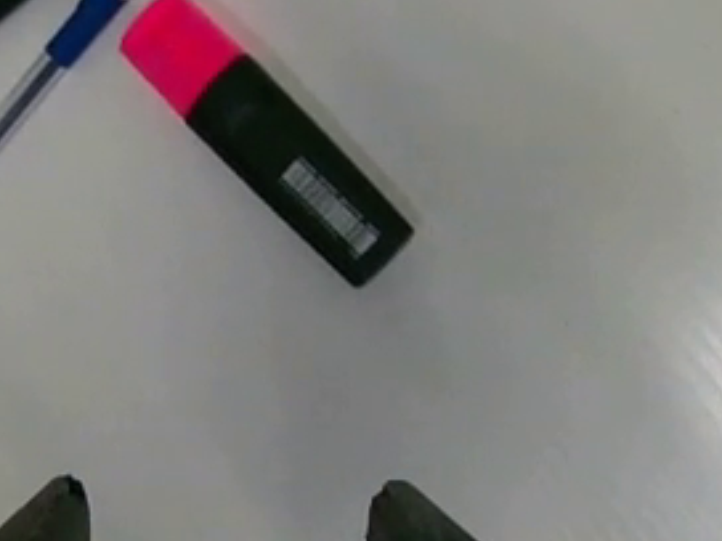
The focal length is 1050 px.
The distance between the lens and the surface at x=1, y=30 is 34 cm.
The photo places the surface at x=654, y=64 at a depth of 29 cm.
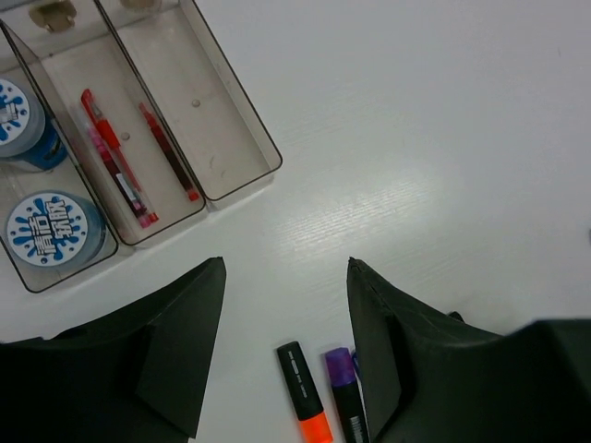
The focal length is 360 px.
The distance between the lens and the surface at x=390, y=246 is 40 cm.
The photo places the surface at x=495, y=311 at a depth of 42 cm.
